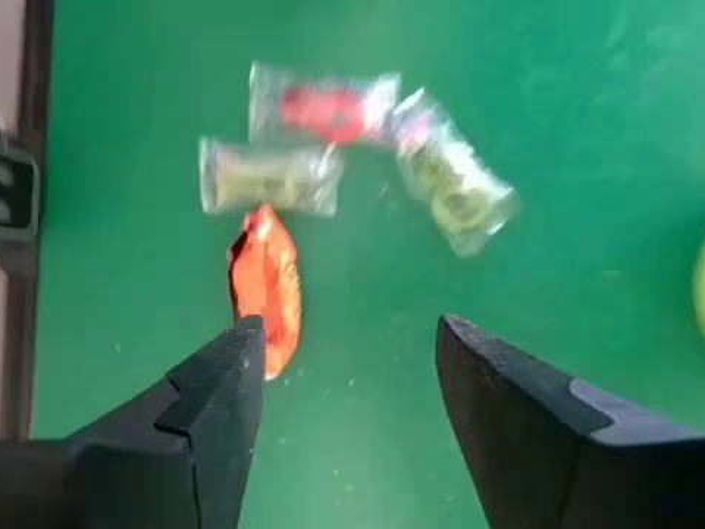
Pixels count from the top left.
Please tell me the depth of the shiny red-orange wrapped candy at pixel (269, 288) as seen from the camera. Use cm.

23.2 centimeters

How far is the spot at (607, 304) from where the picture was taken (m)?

0.242 meters

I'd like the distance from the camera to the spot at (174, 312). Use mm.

248 millimeters

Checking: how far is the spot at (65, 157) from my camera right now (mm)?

253 millimeters

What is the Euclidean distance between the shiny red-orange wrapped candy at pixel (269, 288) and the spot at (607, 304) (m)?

0.166 meters

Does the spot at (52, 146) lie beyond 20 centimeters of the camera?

yes

